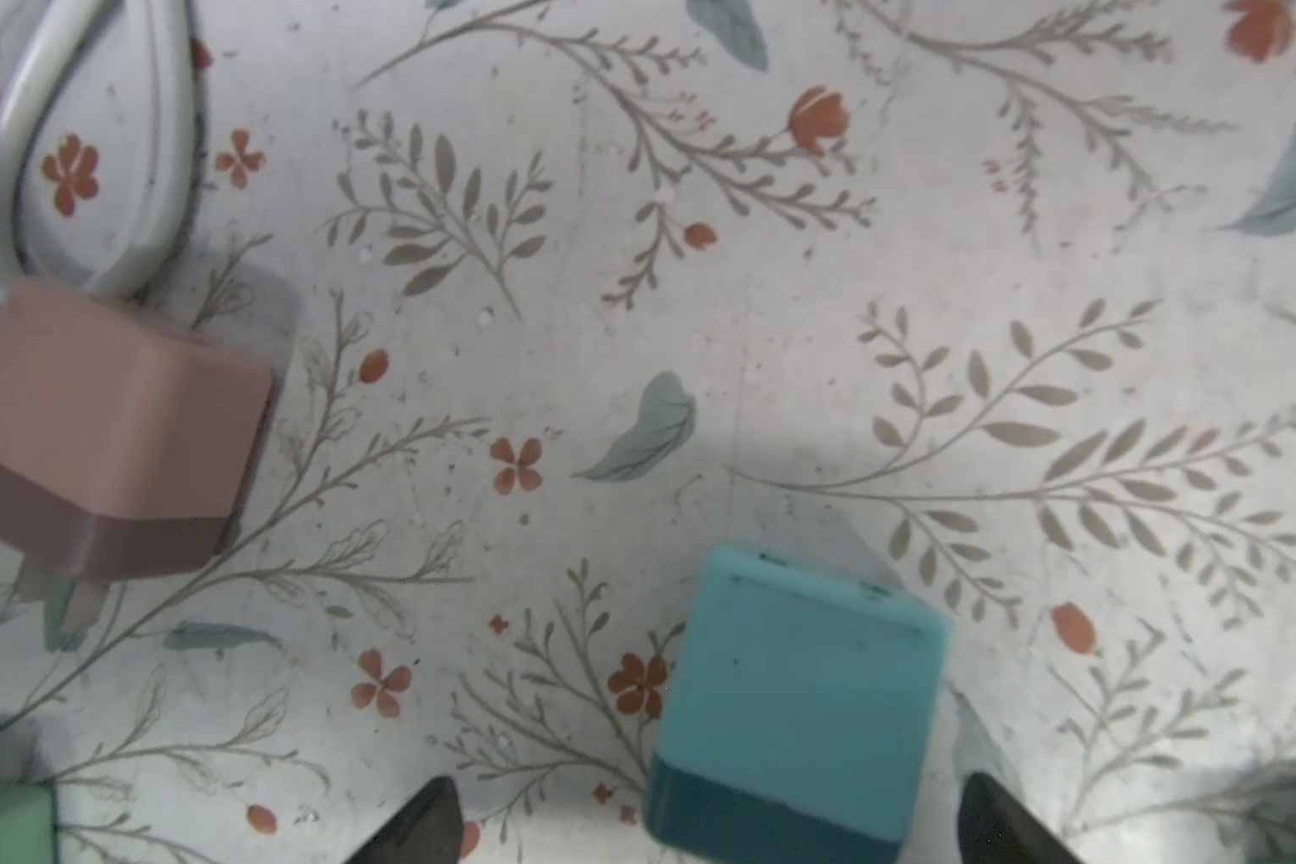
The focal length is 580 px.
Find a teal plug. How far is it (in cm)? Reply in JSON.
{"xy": [793, 731], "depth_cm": 9.1}
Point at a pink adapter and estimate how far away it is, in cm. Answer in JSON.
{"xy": [100, 432], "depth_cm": 10.5}
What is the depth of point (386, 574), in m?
0.125
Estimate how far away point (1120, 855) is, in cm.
10.5
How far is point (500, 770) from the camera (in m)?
0.122
